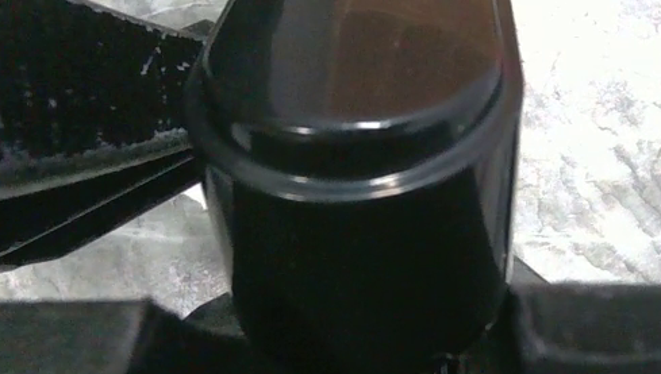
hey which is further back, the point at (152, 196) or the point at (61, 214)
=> In terms of distance to the camera, between the point at (152, 196) and the point at (61, 214) the larger belongs to the point at (152, 196).
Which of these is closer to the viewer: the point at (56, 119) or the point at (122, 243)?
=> Of the point at (56, 119) and the point at (122, 243), nearest the camera position is the point at (56, 119).
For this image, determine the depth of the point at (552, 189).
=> From the viewpoint of this photo, the point at (552, 189) is 6.1 inches away.
